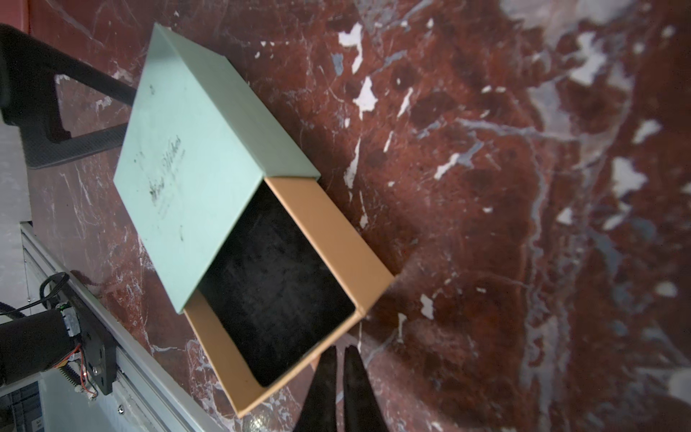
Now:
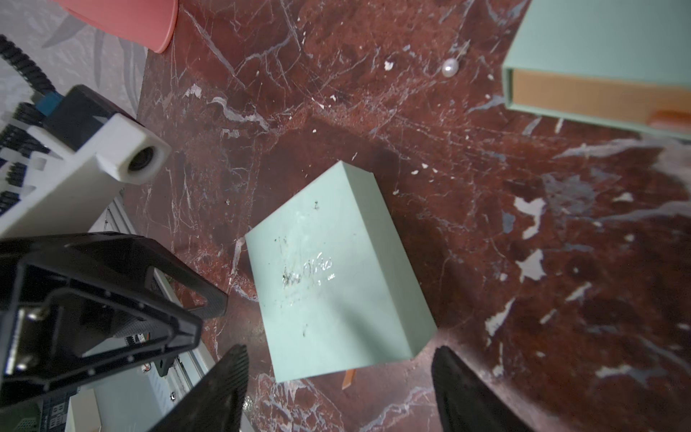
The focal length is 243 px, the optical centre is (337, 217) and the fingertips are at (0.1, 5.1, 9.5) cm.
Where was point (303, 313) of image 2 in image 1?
[175, 216]
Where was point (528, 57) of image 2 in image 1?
out of view
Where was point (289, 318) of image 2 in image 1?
[167, 234]
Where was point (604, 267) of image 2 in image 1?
[418, 65]
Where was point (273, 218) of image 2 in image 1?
[127, 139]
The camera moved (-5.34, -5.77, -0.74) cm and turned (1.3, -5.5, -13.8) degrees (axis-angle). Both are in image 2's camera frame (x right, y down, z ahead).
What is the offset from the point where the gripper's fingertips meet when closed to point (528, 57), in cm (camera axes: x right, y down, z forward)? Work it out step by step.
Same point in image 1: out of view, so can't triangulate
Depth ~ 8.0 cm
Right of the camera ~ 6.3 cm
Down from the camera ~ -4.9 cm
Offset = (right, down, depth) - fingertips = (6.3, -4.9, 8.0) - (0.1, 5.1, 9.5) = (6.2, -10.0, -1.5) cm
Would closing now pinch that exact spot? no
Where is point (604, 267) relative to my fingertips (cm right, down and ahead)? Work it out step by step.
Same point in image 1: (418, 65)
Lens distortion: small
With the camera's turn undone = (418, 65) rotated by (-1.3, 5.5, 13.8) degrees = (478, 93)
Shift in y = 93 - 267 = -174 px
Pixels from centre = 93 - 217 = -124 px
Depth = (focal length * move down - pixels from centre * move ahead) / shift = (243 * (-5.77) - (-124) * (-0.74)) / (-174) = (-1402.11 - 91.76) / (-174) = -1493.87 / (-174) = 8.6 cm
Right of the camera = (x - centre x) * depth / focal length = (604 - 337) * 8.6 / 243 = 9.4 cm
Down from the camera = (y - centre y) * depth / focal length = (267 - 217) * 8.6 / 243 = 1.8 cm
Offset = (right, down, depth) - fingertips = (9.4, 1.8, 8.6) - (0.1, 5.1, 9.5) = (9.3, -3.3, -0.9) cm
Would closing now pinch that exact spot? no
